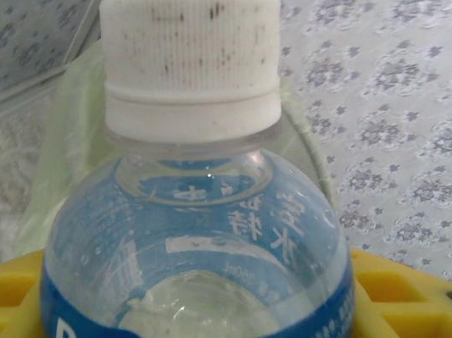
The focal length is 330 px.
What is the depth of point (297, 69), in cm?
47.6
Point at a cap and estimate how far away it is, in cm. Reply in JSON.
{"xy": [192, 58], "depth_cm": 6.6}
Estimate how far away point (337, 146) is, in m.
0.51
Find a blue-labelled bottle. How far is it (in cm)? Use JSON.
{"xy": [198, 236], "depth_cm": 6.5}
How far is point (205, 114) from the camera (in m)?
0.07
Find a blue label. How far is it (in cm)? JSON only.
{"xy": [330, 321], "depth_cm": 5.8}
